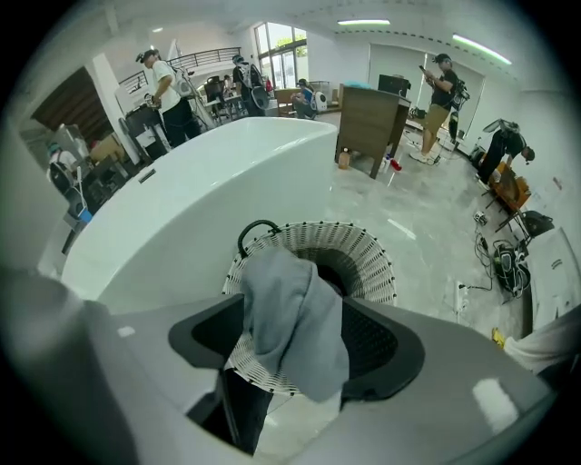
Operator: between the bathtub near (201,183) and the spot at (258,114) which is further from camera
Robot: spot at (258,114)
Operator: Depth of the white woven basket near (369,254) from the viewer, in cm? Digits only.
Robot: 37.2
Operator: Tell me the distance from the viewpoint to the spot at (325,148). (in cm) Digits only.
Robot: 43.5
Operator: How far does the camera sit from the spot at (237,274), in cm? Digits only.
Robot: 31.7
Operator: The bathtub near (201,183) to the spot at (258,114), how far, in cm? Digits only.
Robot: 244.3
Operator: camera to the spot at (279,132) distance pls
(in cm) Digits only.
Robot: 62.0
